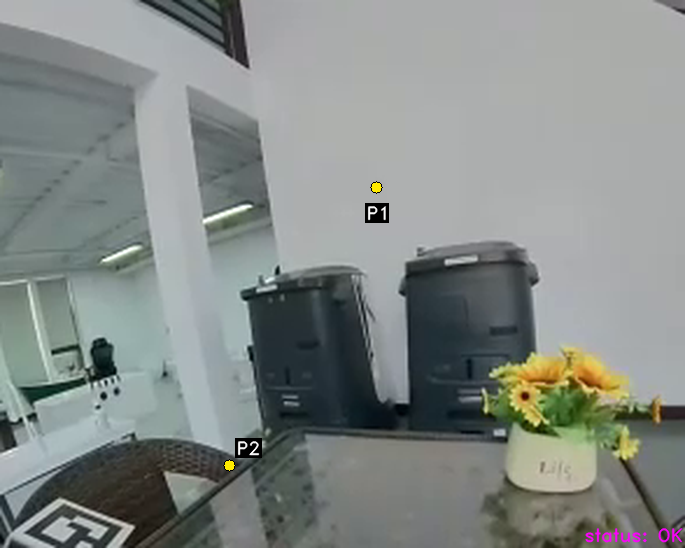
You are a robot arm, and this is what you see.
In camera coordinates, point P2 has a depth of 65 cm.
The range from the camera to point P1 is 226 cm.
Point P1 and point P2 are 192 cm apart.
